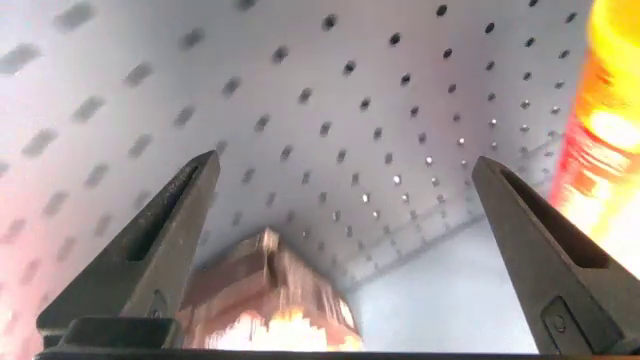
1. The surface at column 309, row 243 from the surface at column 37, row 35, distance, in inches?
Looks like 7.4 inches.
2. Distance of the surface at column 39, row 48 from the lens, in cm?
Somewhere near 11.5 centimetres.
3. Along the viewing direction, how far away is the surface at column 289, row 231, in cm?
That's 23.0 centimetres.
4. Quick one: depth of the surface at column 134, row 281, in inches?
2.8 inches from the camera.
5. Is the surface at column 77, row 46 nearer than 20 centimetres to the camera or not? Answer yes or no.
Yes
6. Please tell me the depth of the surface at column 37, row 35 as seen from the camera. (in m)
0.112 metres from the camera.
